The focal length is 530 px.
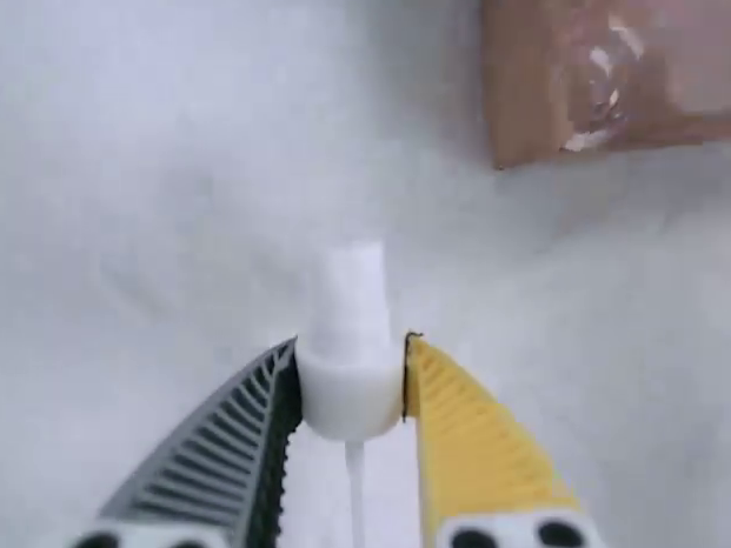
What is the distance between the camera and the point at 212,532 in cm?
7.5

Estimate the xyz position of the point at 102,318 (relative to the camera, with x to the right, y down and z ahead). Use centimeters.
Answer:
(-8.6, 1.4, 17.5)

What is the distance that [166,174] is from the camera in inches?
6.75

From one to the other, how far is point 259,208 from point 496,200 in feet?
0.255

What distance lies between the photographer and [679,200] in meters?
0.176

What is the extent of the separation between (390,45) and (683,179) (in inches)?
4.15

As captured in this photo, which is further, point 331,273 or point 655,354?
point 655,354

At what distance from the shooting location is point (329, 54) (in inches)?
6.65

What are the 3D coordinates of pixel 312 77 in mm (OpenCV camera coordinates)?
(-17, -63, 170)

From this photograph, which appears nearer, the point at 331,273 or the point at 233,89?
the point at 331,273

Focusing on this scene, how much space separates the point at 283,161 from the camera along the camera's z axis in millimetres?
172

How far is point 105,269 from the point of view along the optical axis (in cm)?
17.4

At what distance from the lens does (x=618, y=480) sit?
0.182m

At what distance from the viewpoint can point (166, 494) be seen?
0.083 meters

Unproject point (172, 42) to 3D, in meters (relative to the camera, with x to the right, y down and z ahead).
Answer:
(-0.061, -0.073, 0.168)

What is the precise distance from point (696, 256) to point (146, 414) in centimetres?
19.0

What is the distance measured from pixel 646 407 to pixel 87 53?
21.6 centimetres

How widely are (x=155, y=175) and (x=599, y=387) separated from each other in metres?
0.163

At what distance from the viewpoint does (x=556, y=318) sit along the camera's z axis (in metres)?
0.179

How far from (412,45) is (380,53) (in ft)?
0.034
